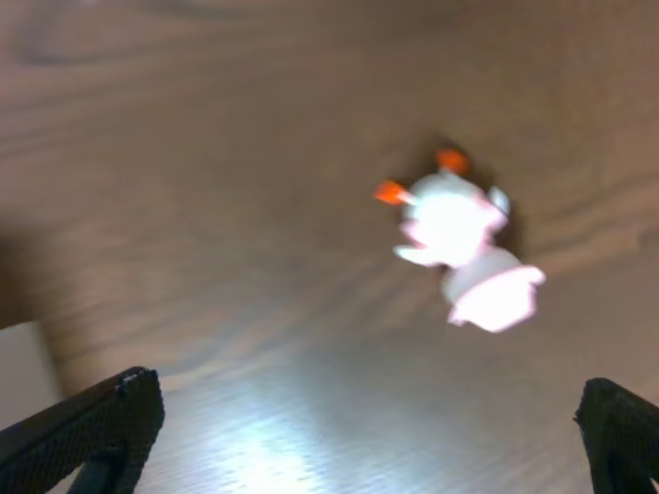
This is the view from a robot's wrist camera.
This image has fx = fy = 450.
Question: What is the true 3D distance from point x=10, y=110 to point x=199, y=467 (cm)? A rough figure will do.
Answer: 28 cm

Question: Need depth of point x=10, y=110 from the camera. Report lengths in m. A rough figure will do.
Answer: Around 0.32 m.

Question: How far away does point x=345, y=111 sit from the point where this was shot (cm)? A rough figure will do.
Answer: 31 cm.

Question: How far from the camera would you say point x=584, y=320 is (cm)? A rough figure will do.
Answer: Somewhere near 31 cm.

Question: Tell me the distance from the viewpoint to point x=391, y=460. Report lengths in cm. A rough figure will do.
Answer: It's 33 cm away.

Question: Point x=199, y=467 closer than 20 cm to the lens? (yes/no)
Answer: No

